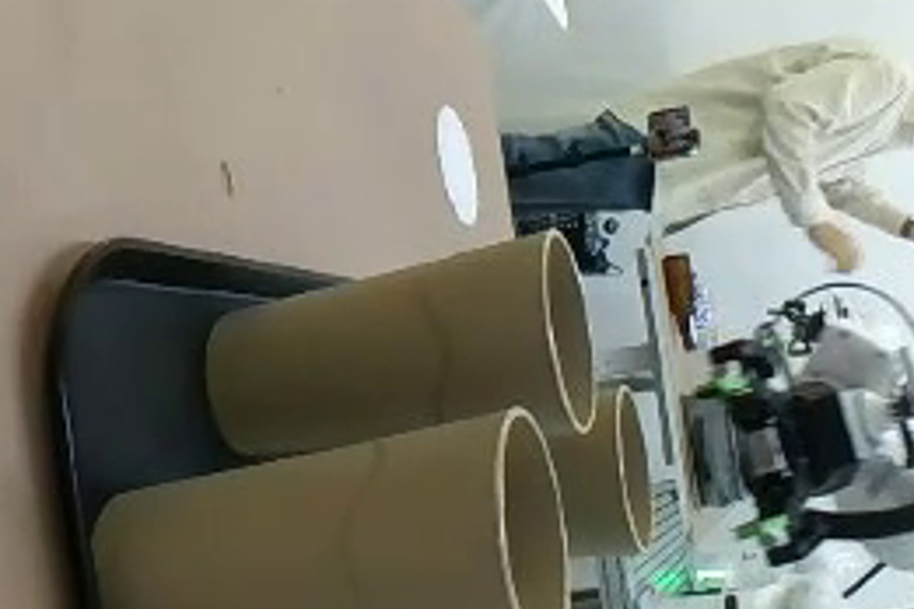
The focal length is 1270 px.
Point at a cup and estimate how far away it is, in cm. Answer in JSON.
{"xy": [407, 547], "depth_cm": 38.3}
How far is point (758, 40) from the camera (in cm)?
348.6
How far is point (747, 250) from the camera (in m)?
3.498
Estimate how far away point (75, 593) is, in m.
0.426
